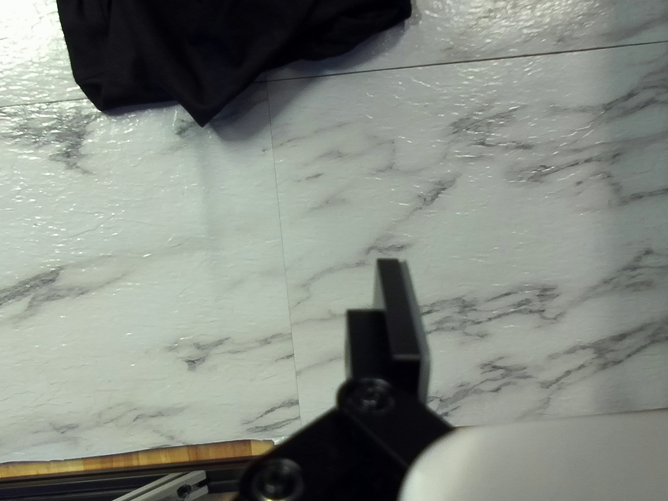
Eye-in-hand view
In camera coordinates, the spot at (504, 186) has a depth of 473 mm.
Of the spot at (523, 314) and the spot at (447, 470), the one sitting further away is the spot at (523, 314).
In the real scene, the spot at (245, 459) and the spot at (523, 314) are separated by 246 mm, point to point.
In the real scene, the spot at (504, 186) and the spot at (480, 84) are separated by 76 mm, point to point.
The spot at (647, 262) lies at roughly 484 mm from the camera.
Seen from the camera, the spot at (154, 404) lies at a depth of 484 mm.
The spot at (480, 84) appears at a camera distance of 464 mm.
